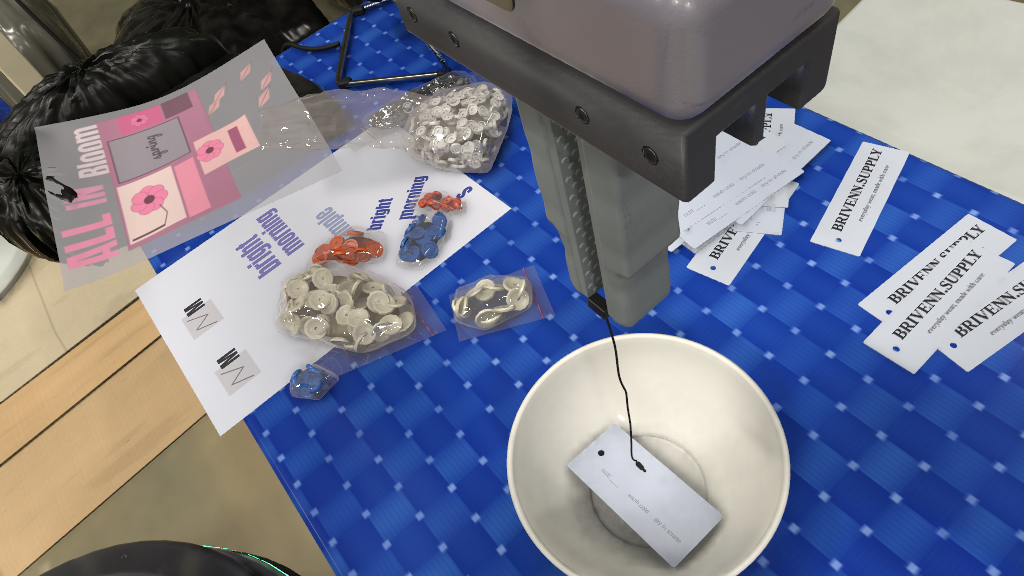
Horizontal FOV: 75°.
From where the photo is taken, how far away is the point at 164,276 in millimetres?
630

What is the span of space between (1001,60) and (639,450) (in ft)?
1.931

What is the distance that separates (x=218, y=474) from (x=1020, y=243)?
3.024 ft

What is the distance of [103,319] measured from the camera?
3.724 feet

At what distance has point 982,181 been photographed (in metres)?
0.591

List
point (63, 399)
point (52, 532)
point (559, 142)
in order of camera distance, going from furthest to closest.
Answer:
point (63, 399), point (52, 532), point (559, 142)

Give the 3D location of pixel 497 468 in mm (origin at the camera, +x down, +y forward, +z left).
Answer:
(120, 445, 10)

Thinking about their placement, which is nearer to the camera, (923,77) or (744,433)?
(744,433)

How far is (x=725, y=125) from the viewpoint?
13.2cm

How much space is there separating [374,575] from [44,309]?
1.074 metres

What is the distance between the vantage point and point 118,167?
69.3 cm

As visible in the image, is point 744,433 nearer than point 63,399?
Yes

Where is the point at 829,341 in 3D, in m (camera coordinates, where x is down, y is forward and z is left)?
(0.036, 0.447, -0.213)

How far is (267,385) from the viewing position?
1.729ft

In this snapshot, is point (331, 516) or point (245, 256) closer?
point (331, 516)

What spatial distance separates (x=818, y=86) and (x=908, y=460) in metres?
0.329

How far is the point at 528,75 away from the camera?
0.520 feet

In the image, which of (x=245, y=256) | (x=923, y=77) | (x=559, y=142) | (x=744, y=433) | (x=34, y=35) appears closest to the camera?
(x=559, y=142)

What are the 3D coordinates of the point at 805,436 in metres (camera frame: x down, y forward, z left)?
(0.092, 0.414, -0.182)

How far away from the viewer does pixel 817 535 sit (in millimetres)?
379

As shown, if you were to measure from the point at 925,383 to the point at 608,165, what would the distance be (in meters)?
0.345

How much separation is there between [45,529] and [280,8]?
38.63 inches

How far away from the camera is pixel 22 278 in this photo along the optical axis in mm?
1249
